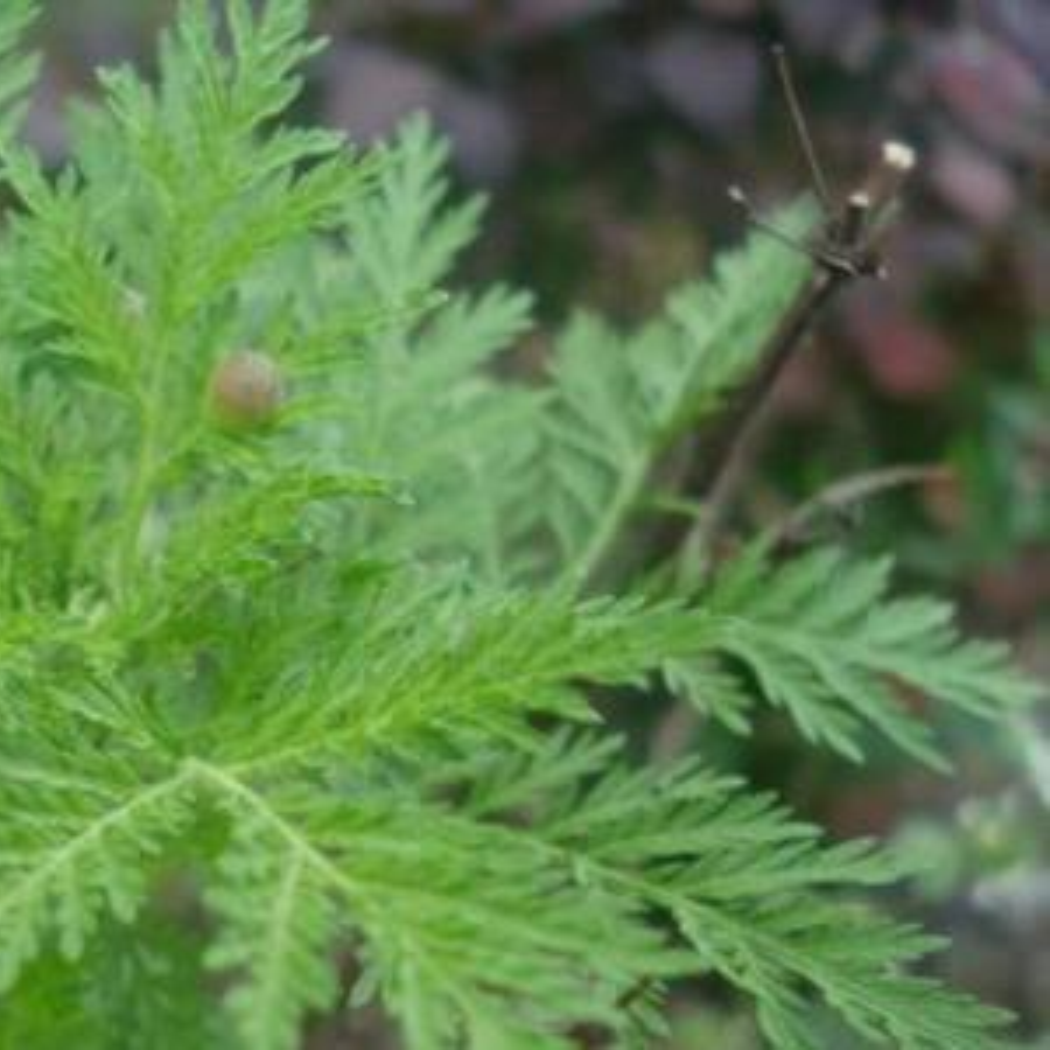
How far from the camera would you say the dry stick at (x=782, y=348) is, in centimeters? 56.5 cm.
